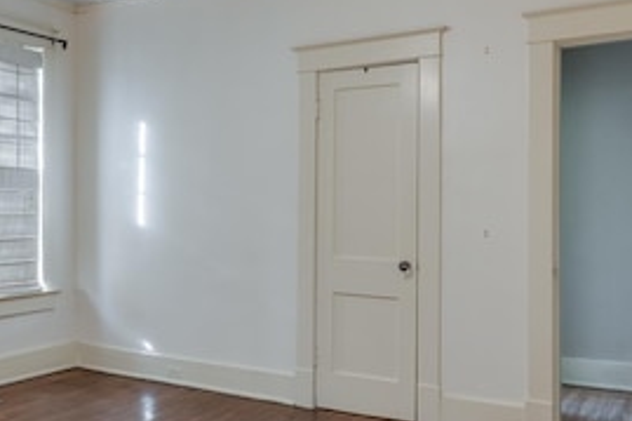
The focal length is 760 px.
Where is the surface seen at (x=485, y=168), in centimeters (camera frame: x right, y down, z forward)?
(93, -24, 462)

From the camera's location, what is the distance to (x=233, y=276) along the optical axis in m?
5.37

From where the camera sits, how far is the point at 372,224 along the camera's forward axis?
4959mm

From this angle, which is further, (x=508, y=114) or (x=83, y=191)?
(x=83, y=191)

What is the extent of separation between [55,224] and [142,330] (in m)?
1.08

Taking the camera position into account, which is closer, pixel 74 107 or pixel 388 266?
pixel 388 266

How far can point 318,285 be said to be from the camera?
16.7 ft

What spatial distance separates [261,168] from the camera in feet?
17.3

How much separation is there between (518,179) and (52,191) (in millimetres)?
3336

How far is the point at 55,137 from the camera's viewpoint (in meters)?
5.70

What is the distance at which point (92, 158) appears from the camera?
586 centimetres

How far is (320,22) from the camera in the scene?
16.7 feet

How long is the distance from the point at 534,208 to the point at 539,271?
0.35 m

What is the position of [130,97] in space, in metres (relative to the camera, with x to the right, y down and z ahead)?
(-1.44, -0.87, 5.70)

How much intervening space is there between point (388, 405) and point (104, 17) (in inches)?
141

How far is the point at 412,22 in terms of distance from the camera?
15.8 feet

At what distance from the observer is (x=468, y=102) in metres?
4.67

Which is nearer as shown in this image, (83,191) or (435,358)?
(435,358)

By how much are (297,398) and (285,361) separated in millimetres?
260

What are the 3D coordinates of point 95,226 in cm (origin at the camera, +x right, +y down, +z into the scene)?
(-177, 13, 586)

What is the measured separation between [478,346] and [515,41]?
1743mm
